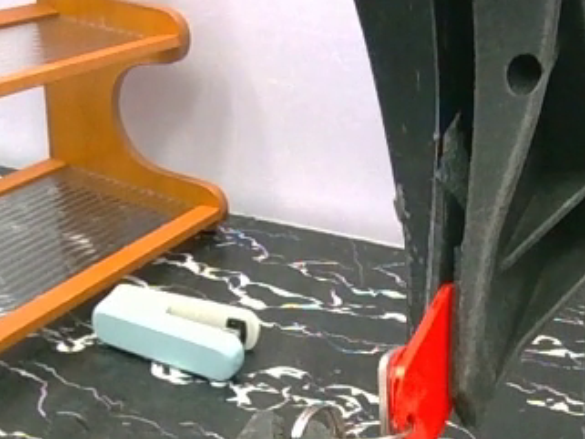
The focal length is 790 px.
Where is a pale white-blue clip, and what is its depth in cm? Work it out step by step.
Location: (184, 332)
Endpoints: (93, 315), (250, 348)
Apparent size = sqrt((250 - 93)^2 + (348 - 315)^2) = 160 px
Physical size: about 10.8 cm
Depth = focal length * physical size / apparent size = 790 * 10.8 / 160 = 53.3 cm
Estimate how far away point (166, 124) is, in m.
0.747
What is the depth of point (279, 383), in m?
0.512
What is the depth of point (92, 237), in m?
0.638
